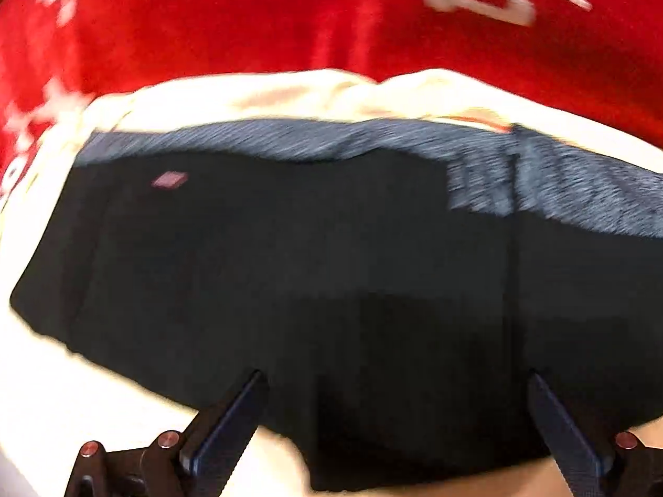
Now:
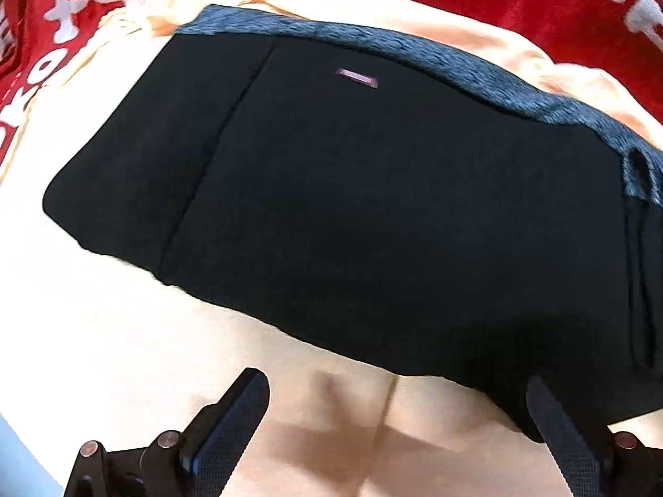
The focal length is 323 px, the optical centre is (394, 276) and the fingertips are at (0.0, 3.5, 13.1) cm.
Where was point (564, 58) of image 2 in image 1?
[389, 73]
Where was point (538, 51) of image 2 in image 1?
[353, 78]
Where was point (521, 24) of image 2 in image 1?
[333, 56]
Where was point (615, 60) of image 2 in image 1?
[445, 50]
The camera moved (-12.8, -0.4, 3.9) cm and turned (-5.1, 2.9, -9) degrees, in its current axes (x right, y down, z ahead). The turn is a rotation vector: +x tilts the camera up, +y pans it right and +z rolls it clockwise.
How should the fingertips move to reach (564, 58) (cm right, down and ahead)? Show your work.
Match in image 1: (389, 73)
Lens distortion: too large to triangulate
Estimated depth ≈ 18.1 cm
Right of the camera ≈ 13.1 cm
Down from the camera ≈ -16.9 cm
From the fingertips = (right, down, depth) − fingertips = (13.1, -16.9, 18.1) − (0.0, 3.5, 13.1) = (13.1, -20.4, 5.0) cm
Between the fingers? no
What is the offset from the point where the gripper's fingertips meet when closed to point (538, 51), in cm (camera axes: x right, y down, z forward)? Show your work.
Match in image 1: (353, 78)
Lens distortion: too large to triangulate
Estimated depth ≈ 18.5 cm
Right of the camera ≈ 11.0 cm
Down from the camera ≈ -17.3 cm
From the fingertips = (right, down, depth) − fingertips = (11.0, -17.3, 18.5) − (0.0, 3.5, 13.1) = (11.0, -20.8, 5.4) cm
Between the fingers? no
